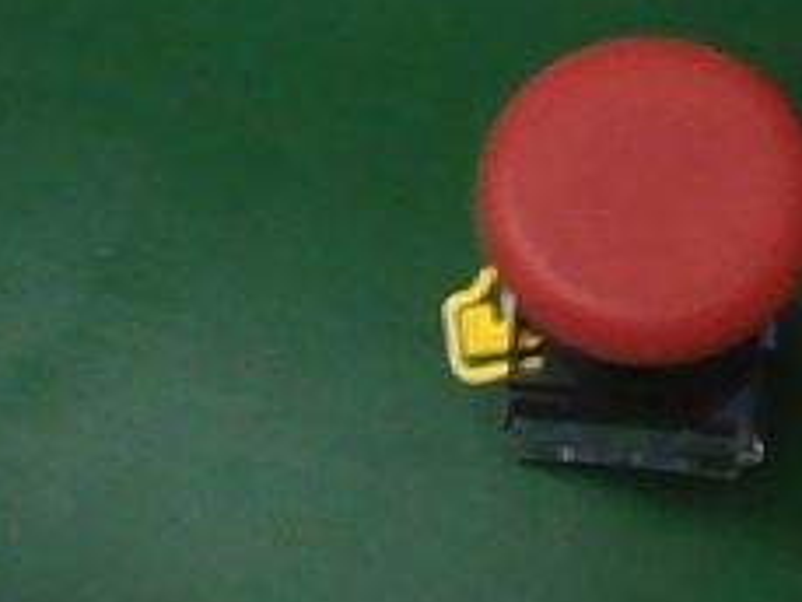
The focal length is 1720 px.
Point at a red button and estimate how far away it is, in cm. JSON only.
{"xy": [649, 169], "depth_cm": 19.7}
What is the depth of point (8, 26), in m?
0.293
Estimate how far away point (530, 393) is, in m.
0.244
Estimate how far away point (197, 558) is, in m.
0.252
